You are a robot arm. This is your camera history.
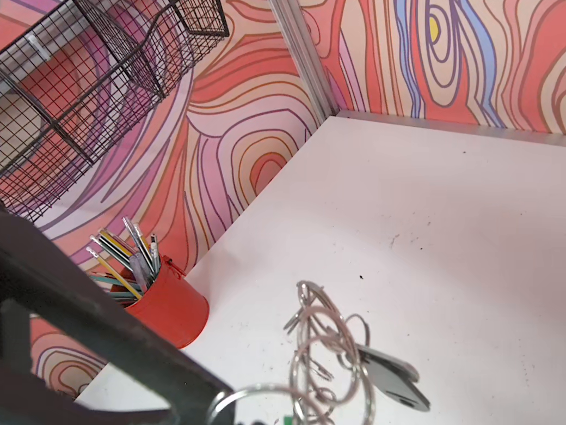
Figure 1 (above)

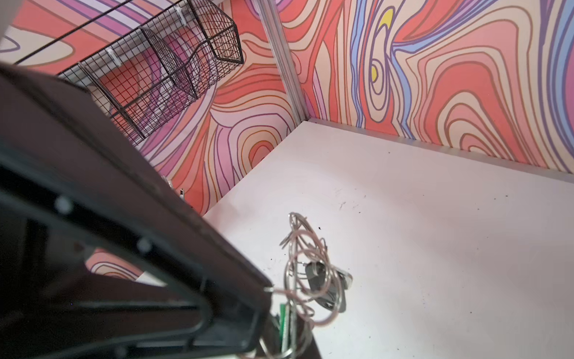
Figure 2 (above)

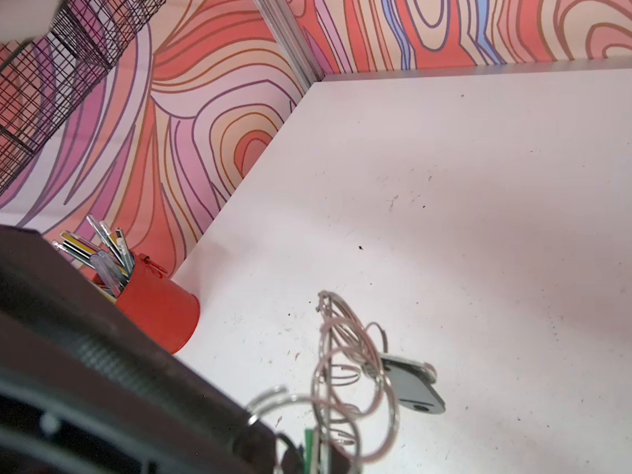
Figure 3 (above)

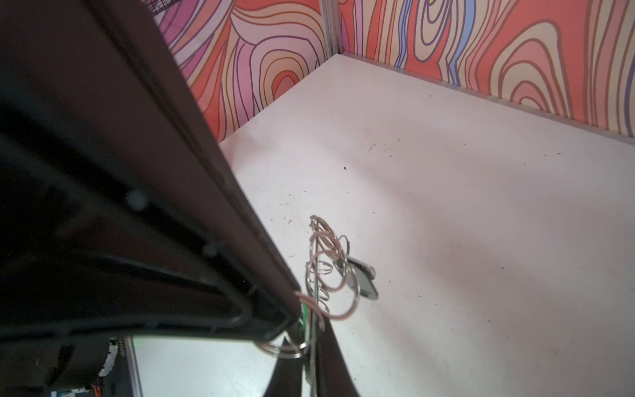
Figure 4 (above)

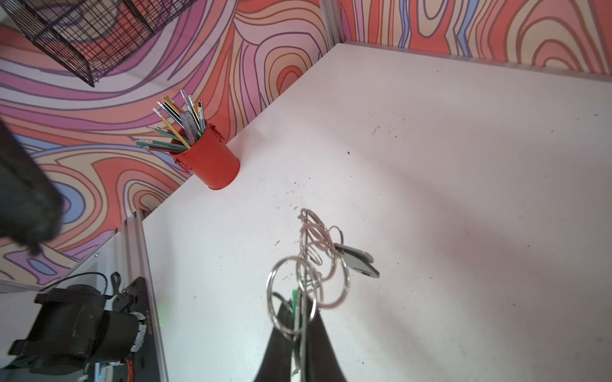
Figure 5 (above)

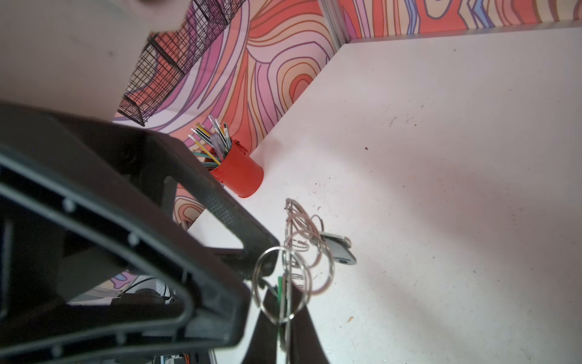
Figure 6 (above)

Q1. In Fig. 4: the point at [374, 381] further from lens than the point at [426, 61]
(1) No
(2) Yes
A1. 1

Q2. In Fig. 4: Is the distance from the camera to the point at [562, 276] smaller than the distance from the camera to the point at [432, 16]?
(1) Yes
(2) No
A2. 1

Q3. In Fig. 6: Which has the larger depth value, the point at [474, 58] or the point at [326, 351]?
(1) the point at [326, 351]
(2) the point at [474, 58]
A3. 2

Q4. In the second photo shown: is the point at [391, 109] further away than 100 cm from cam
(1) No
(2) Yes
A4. 1

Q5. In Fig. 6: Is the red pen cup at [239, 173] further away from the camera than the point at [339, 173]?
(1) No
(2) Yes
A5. 2

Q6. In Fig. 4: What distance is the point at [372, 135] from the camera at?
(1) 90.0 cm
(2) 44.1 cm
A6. 2

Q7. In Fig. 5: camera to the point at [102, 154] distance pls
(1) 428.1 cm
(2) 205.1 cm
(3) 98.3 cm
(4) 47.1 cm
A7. 4

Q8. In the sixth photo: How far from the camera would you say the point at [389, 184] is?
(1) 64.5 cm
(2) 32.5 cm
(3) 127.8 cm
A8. 2

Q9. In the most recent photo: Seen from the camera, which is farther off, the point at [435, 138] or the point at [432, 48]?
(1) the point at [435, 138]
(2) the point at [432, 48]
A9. 2

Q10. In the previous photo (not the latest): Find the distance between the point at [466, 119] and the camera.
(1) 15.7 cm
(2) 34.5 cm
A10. 2

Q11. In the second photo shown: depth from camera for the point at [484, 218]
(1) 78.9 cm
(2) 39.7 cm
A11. 2

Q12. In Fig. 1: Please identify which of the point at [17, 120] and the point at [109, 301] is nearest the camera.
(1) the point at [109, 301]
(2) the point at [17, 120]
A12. 1

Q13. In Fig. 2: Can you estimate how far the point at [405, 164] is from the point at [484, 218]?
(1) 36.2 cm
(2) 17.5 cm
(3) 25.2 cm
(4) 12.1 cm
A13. 2

